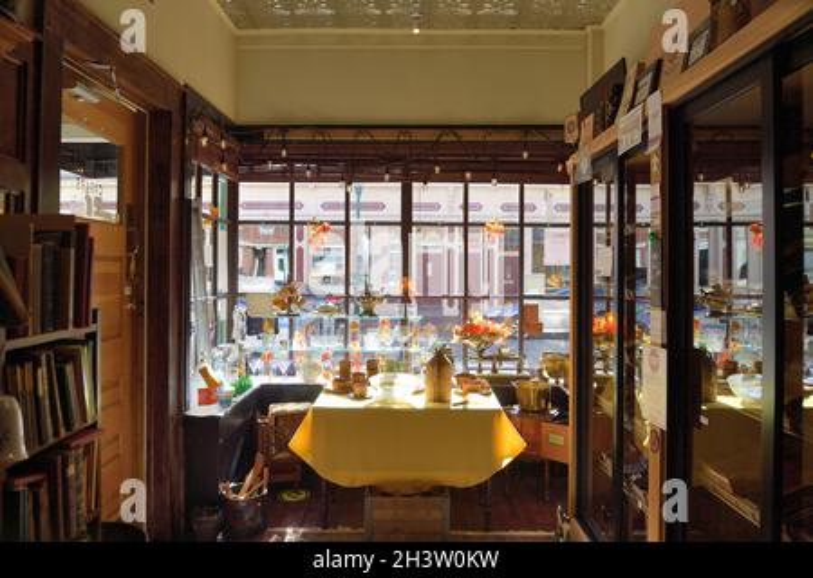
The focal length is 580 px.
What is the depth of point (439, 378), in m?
3.121
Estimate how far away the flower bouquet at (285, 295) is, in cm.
435.2
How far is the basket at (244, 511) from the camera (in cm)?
328.1
